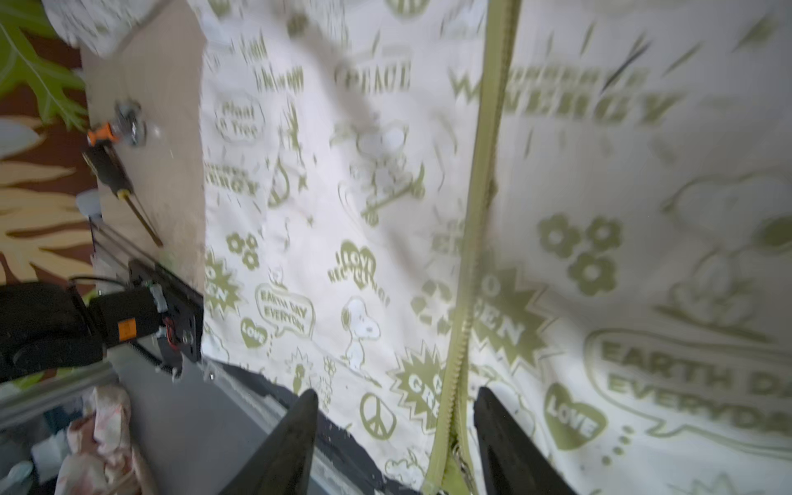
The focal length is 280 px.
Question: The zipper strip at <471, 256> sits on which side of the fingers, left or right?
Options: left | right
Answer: right

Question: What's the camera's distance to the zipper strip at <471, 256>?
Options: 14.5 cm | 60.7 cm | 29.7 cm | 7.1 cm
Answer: 14.5 cm

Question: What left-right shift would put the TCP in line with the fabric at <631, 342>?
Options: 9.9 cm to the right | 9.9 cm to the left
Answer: 9.9 cm to the right

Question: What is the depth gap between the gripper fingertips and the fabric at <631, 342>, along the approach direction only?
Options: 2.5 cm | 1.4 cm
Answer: 2.5 cm

